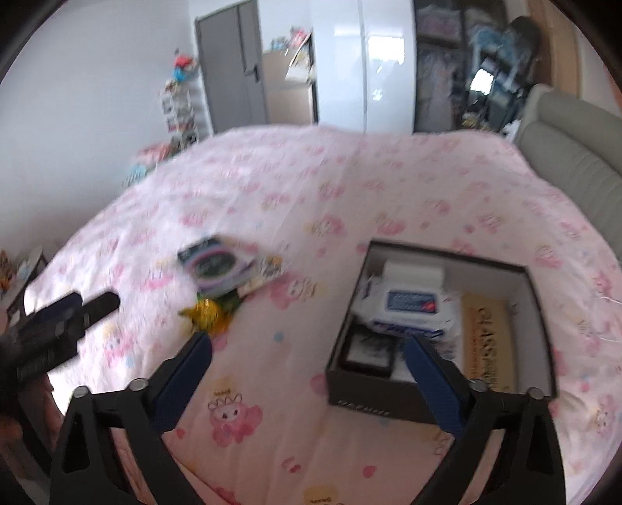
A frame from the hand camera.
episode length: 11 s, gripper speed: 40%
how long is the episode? 11 s
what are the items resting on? They're on a bed with a pink patterned cover.
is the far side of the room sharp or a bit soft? a bit soft
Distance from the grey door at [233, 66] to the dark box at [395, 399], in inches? About 119.2 inches.
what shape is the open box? It's rectangular.
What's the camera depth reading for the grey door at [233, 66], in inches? The depth is 73.9 inches.
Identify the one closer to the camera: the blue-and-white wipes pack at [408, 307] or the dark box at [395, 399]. The dark box is nearer.
